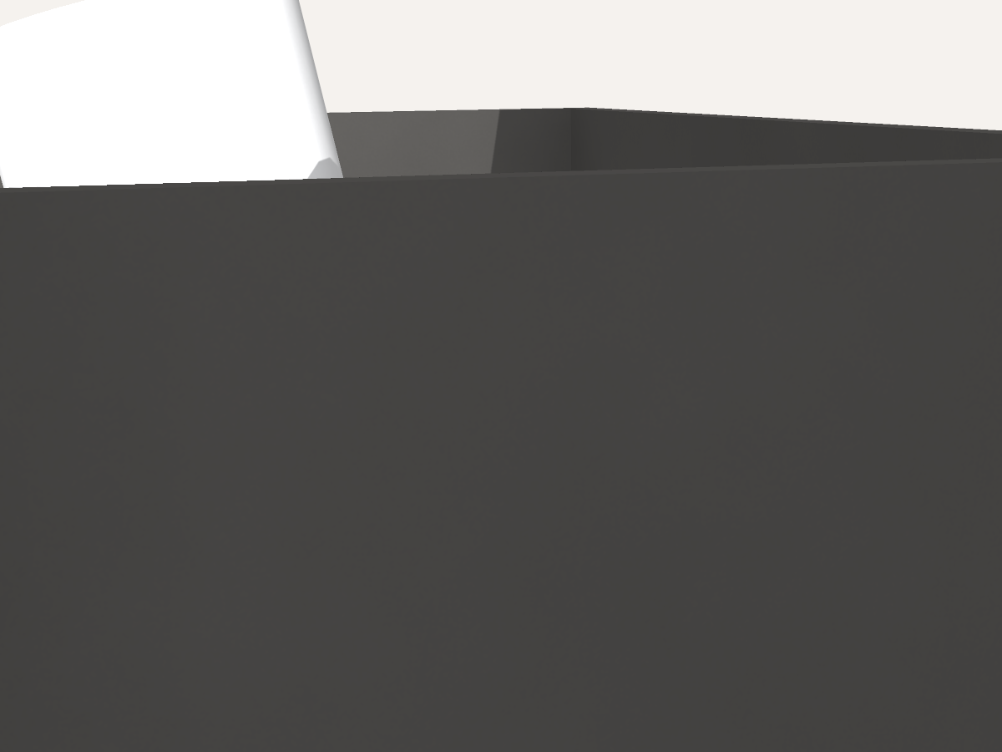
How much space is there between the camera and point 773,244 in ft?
0.841

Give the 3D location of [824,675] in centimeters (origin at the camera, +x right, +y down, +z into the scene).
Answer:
(4.9, 4.5, 27.0)

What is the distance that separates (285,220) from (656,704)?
3.54 inches

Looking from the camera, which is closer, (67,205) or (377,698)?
(67,205)

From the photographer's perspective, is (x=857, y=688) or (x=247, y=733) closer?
(x=247, y=733)

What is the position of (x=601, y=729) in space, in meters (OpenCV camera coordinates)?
(0.015, 0.052, 0.261)

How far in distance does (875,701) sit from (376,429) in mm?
90

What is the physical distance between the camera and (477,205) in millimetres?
243

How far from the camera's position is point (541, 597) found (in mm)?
255

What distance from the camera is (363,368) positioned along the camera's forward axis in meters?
0.242

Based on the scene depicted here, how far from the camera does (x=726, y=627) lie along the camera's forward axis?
10.40 inches

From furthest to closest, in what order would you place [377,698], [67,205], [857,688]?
[857,688] → [377,698] → [67,205]

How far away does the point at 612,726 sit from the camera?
26.1 cm

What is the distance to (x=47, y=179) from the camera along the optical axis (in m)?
0.449

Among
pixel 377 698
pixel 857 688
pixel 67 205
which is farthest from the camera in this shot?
pixel 857 688

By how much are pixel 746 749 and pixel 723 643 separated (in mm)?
17

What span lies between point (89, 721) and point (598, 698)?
72 millimetres

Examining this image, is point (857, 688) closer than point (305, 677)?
No

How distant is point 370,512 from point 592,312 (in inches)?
1.64

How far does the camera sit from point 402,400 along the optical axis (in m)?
0.245

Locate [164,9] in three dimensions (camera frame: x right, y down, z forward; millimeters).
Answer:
(-83, -90, 439)

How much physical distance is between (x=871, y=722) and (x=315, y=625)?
0.089 meters

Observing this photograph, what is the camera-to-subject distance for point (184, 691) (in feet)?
0.796
